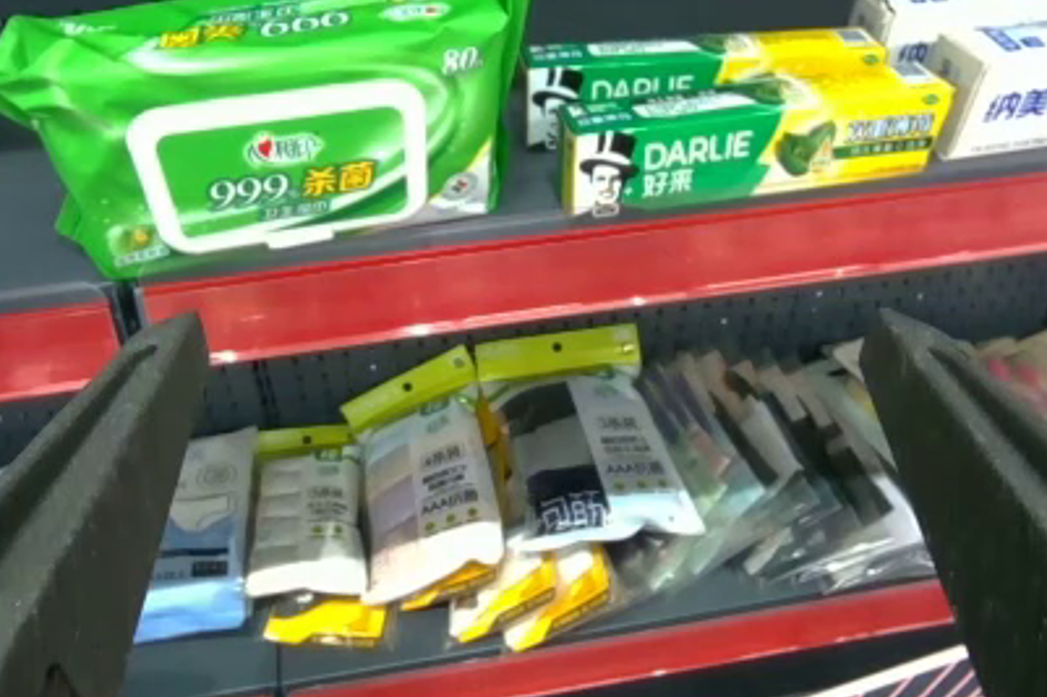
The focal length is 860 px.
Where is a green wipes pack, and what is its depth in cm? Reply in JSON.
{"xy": [272, 95], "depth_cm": 33.9}
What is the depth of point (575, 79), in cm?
42.7
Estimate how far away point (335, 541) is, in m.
0.811
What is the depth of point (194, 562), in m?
0.780
